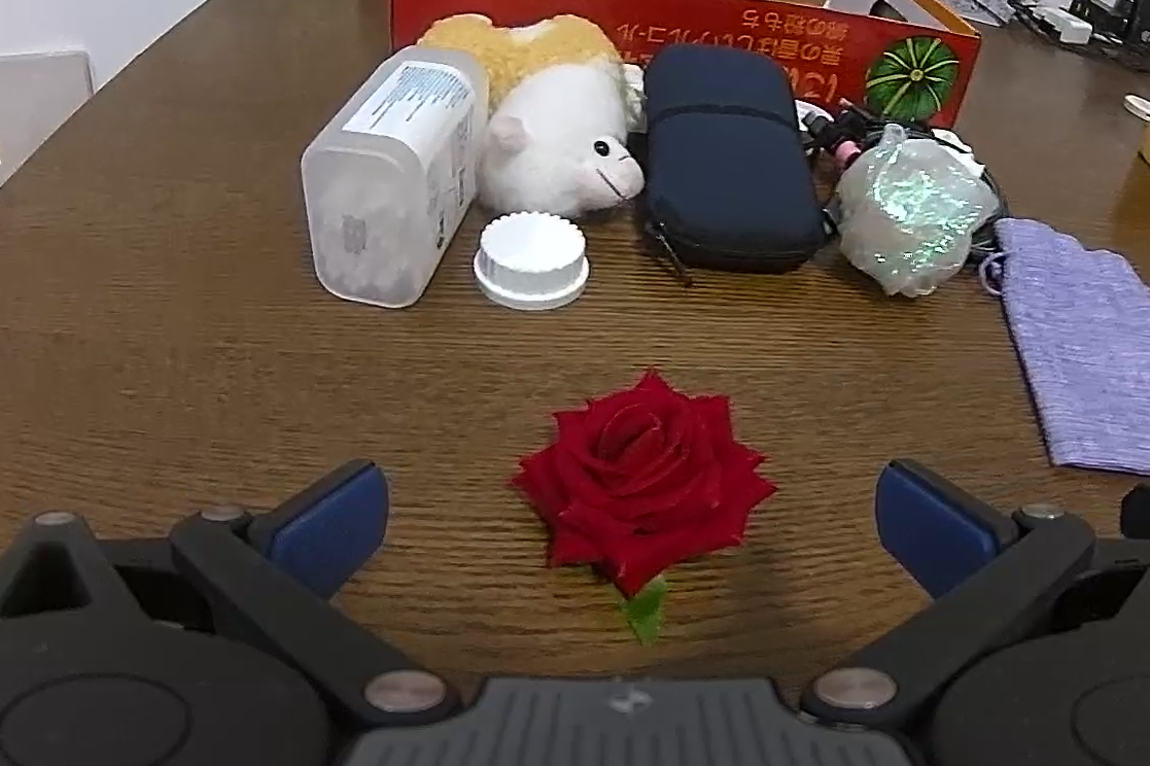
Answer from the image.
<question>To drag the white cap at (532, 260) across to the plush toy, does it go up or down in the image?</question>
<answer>Up</answer>
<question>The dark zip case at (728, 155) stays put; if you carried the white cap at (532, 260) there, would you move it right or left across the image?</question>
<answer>Right</answer>
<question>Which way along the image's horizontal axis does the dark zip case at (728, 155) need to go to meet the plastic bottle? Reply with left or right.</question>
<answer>Left</answer>
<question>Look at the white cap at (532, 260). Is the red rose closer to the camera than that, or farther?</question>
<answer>Closer</answer>
